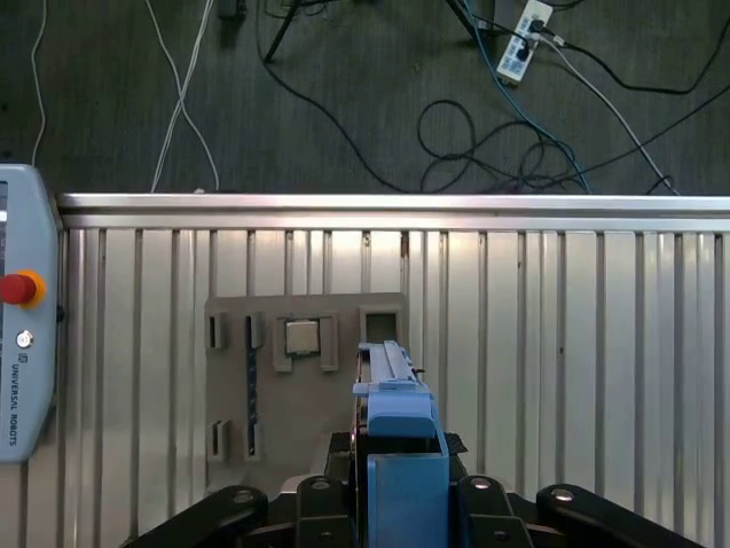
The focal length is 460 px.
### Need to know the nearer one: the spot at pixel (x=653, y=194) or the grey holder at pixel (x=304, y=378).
The grey holder at pixel (x=304, y=378)

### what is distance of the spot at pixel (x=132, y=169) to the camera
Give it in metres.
1.35 m

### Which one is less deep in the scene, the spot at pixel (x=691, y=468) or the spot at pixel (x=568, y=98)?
The spot at pixel (x=691, y=468)

